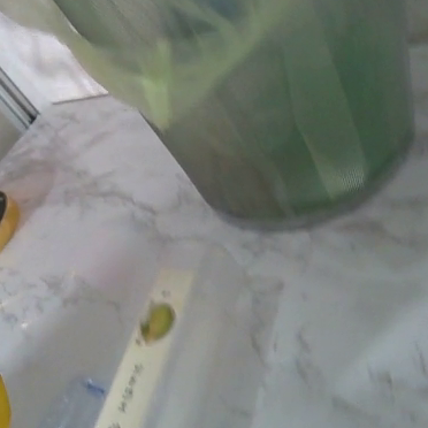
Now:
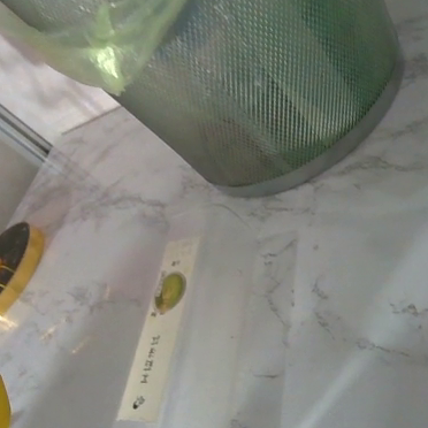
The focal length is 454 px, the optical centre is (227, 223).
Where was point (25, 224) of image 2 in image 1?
[2, 194]
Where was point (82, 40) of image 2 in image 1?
[134, 66]
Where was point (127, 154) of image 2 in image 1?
[121, 147]
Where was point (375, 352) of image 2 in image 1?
[348, 412]
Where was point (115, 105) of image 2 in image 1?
hidden
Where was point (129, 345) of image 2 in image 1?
[102, 349]
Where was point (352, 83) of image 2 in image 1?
[369, 151]
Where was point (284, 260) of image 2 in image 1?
[272, 301]
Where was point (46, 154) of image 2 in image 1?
[31, 121]
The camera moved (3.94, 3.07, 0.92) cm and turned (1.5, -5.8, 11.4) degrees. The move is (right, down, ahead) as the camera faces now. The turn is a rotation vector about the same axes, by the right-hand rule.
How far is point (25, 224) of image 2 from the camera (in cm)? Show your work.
In image 1: (2, 194)
Lens distortion: small
Corrected for the turn = (2, 194) rotated by (-1.5, 5.8, -11.4) degrees = (56, 245)
Disparity in x = 56 - 25 = 31 px
Pixels from centre = 56 - 227 = -171 px
Depth = (focal length * move right - pixels from centre * move ahead) / disparity = (454 * 3.94 - (-171) * 0.92) / 31 = (1788.76 - (-157.32)) / 31 = 1946.08 / 31 = 62.8 cm
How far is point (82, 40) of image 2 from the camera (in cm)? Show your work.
In image 1: (134, 66)
Lens distortion: small
Corrected for the turn = (134, 66) rotated by (-1.5, 5.8, -11.4) degrees = (154, 98)
Disparity in x = 154 - 82 = 72 px
Pixels from centre = 154 - 227 = -73 px
Depth = (focal length * move right - pixels from centre * move ahead) / disparity = (454 * 3.94 - (-73) * 0.92) / 72 = (1788.76 - (-67.16)) / 72 = 1855.92 / 72 = 25.8 cm
